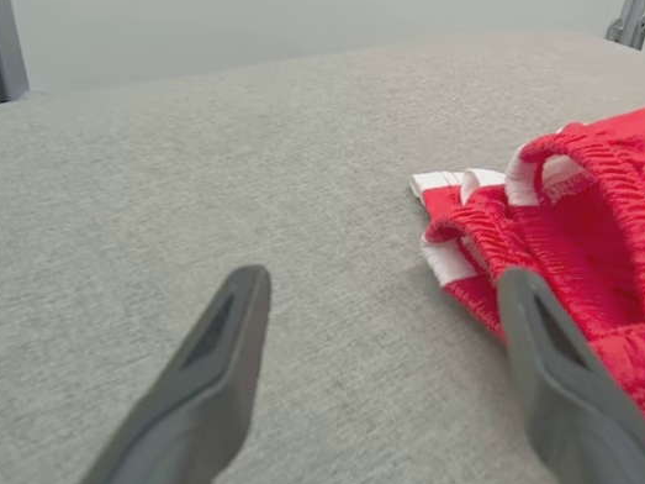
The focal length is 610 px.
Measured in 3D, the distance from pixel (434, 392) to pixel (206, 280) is 8 centimeters.
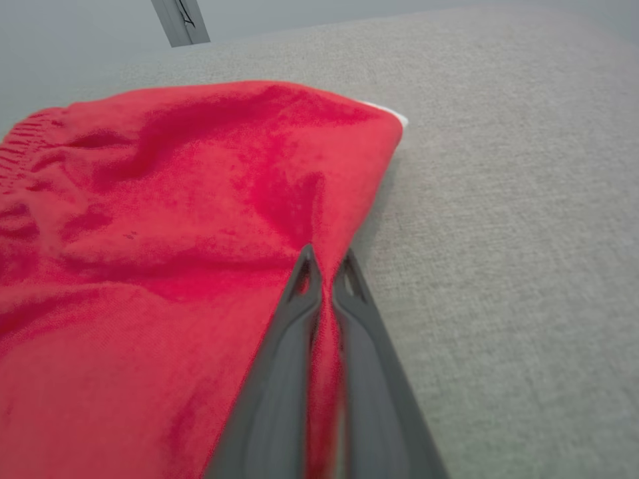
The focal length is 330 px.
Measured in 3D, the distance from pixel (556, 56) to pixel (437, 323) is 23 centimeters.
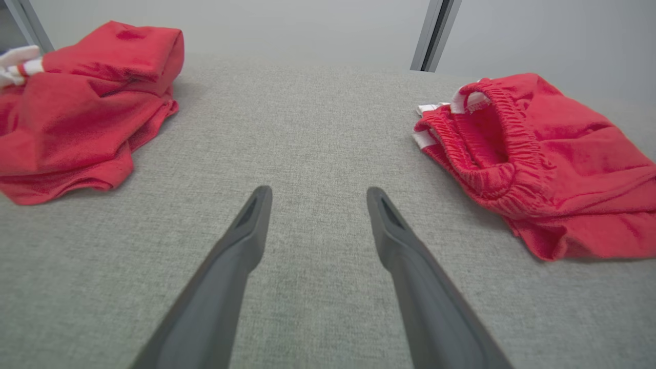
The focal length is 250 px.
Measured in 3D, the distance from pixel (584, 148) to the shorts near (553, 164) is 4 centimeters.
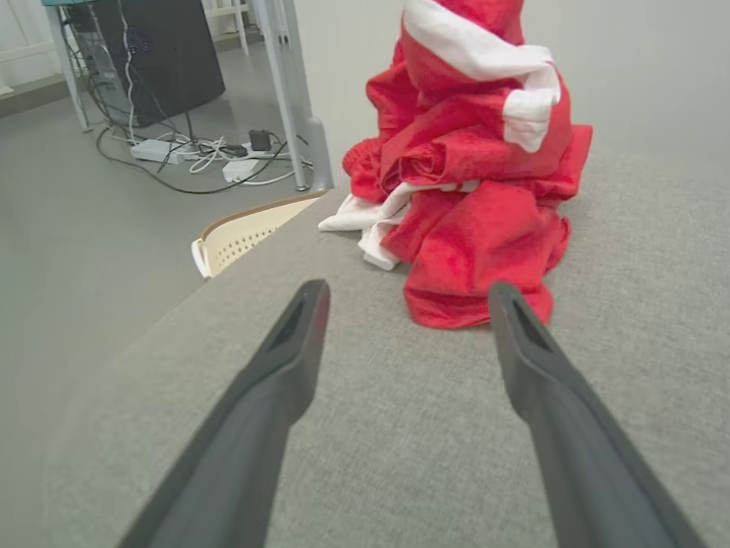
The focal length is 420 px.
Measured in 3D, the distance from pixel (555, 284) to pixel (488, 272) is 6 centimeters.
